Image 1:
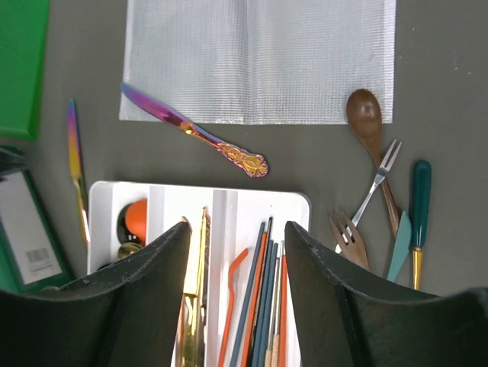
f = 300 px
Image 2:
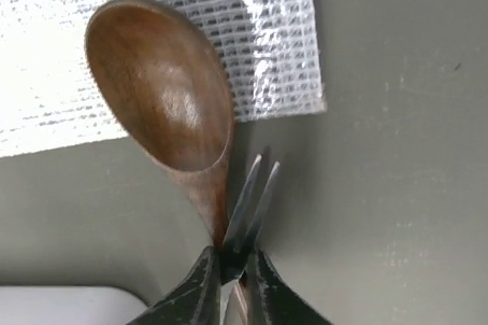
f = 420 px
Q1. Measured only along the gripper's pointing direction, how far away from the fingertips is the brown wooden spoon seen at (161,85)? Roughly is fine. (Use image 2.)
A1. approx. 6 mm

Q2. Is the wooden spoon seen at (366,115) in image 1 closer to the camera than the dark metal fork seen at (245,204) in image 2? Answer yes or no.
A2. no

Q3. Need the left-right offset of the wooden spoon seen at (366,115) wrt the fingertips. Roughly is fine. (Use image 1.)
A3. right by 125 mm

